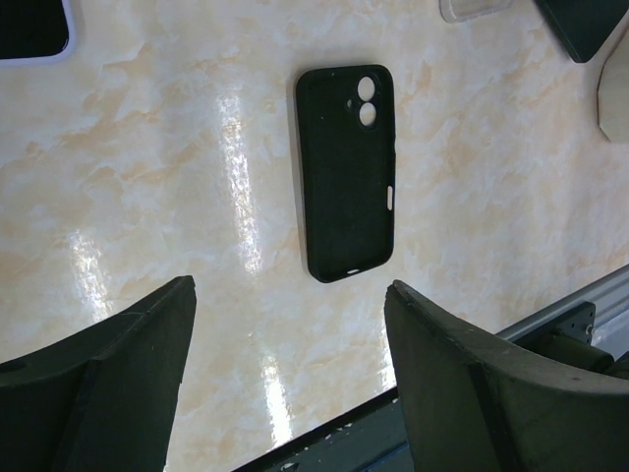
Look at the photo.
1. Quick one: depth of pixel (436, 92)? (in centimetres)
34.5
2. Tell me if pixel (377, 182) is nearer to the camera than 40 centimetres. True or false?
True.
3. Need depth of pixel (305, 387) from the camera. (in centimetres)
35.3
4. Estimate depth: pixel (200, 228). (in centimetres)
26.8
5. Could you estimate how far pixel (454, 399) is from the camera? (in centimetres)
8.8
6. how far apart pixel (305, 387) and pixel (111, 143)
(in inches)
9.5
